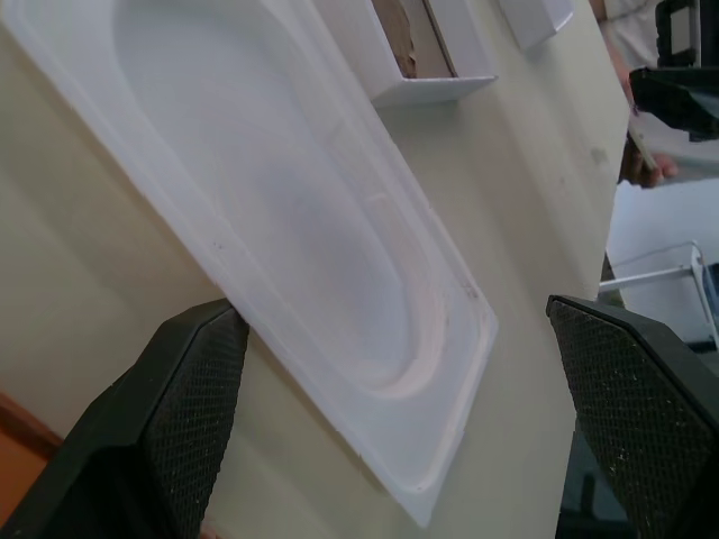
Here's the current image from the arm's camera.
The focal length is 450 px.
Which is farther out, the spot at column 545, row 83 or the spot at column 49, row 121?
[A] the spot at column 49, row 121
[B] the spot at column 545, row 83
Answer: B
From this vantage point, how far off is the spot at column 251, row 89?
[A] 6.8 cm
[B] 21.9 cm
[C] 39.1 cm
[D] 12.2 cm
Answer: D
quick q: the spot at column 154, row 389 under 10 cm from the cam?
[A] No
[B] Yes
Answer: B
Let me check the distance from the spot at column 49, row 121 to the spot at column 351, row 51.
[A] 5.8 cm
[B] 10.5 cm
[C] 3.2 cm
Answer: B
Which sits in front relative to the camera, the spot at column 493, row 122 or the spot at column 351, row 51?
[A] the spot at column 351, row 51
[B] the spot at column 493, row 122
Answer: A
